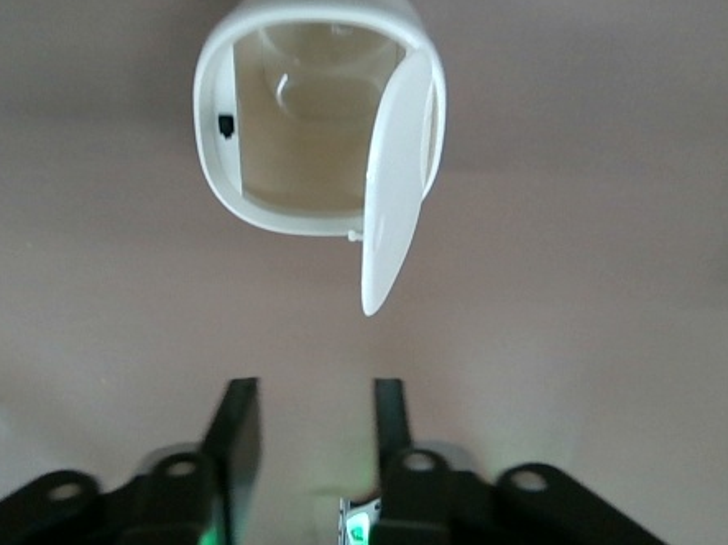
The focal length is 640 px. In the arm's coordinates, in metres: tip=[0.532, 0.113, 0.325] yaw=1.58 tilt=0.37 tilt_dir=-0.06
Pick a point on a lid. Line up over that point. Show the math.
Lid: pixel (398, 171)
Spot straight below the gripper: (358, 32)
Offset right in the image ≈ 0.023 m
Offset up in the image ≈ -0.011 m
Image right, in the arm's axes = (cos(yaw), sin(yaw)) = (cos(1.58), sin(1.58)) = (-0.009, 1.000)
Image up, in the arm's axes = (-sin(yaw), cos(yaw)) = (-1.000, -0.009)
Move = offset right × image right + offset up × image up = 0.023 × (-0.009, 1.000) + (-0.011) × (-1.000, -0.009) = (0.011, 0.023) m
Goal = tip + move = (0.532, 0.113) + (0.011, 0.023) = (0.543, 0.136) m
Length of the move = √(0.011² + 0.023²) = 0.025 m
Lined up already (within 0.02 m)? 0.025 ≥ 0.02, so no
